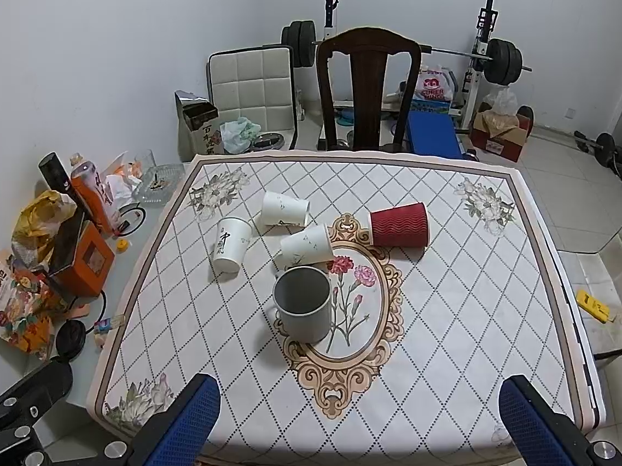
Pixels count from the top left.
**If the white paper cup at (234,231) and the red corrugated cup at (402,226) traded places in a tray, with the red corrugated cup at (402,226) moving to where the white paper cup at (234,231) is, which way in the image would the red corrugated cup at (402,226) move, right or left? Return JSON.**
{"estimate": "left"}

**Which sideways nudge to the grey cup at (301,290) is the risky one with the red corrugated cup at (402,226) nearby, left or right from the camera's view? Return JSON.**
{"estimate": "right"}

